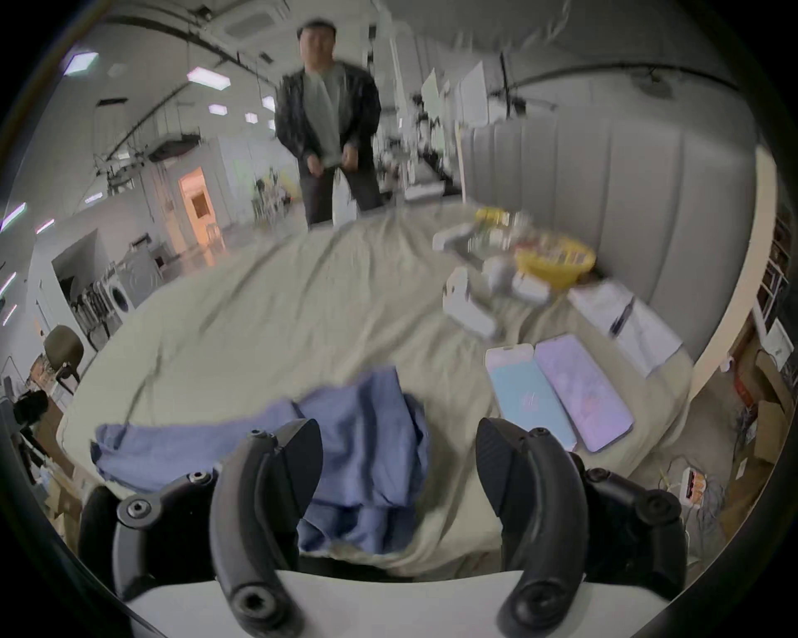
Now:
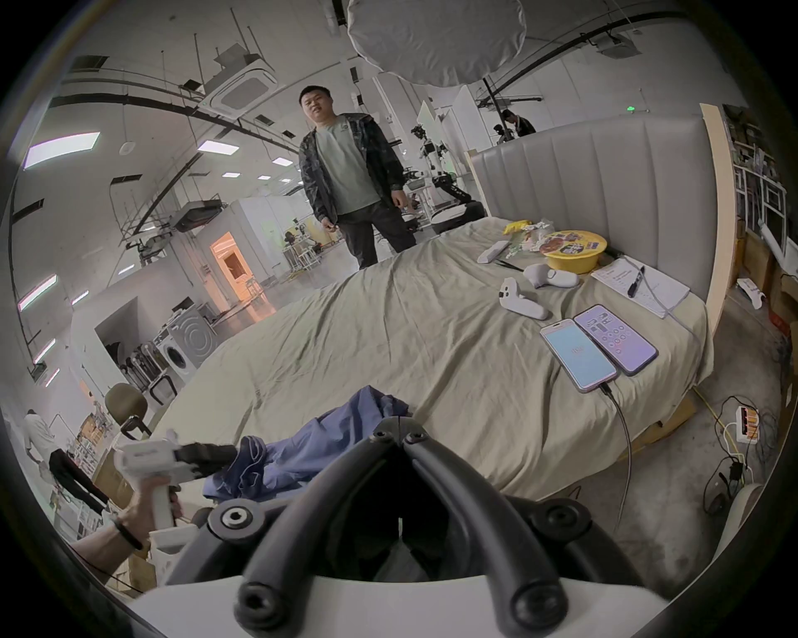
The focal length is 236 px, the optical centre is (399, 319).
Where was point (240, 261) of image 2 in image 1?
[207, 202]
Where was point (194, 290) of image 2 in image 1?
[154, 227]
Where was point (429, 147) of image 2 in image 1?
[423, 117]
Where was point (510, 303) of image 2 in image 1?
[453, 306]
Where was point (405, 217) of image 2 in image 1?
[382, 188]
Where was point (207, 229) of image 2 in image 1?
[180, 163]
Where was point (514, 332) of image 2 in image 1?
[449, 349]
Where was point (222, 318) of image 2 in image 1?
[177, 261]
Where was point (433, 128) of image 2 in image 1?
[434, 102]
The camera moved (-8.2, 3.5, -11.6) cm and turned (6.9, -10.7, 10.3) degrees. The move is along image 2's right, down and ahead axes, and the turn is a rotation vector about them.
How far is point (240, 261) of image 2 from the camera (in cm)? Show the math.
Match in image 1: (207, 202)
Lens distortion: too large to triangulate
Depth ≈ 631.1 cm
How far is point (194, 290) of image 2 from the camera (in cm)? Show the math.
Match in image 1: (154, 227)
Lens distortion: too large to triangulate
Depth ≈ 568.2 cm
